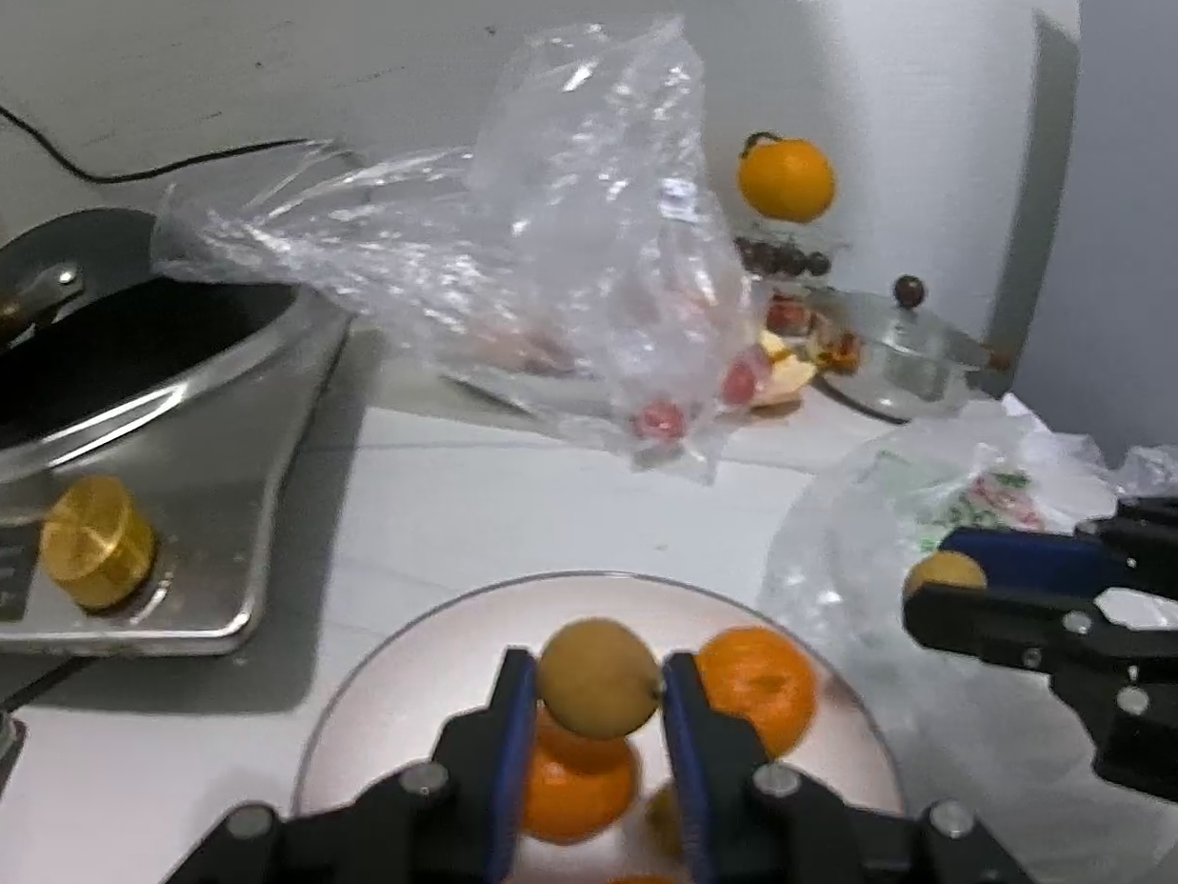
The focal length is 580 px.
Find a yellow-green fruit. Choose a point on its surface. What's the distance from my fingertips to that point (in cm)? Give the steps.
Where the fingertips would meet: at (593, 676), depth ≈ 13.1 cm
Yellow-green fruit: at (596, 675), depth ≈ 11.0 cm
Ahead = object depth - fingertip depth = 11.0 - 13.1 = -2.1 cm
Right of the fingertips ≈ 0.1 cm
Down from the fingertips ≈ -0.6 cm
Total distance = √(ahead² + right² + down²) = √((-2.1)² + 0.1² + (-0.6)²) = 2.2 cm
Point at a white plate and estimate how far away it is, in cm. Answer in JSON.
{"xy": [437, 667], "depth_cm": 18.7}
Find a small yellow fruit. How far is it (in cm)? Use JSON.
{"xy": [945, 568], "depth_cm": 13.9}
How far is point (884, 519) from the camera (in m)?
0.26
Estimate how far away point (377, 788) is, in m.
0.07
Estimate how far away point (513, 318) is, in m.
0.33
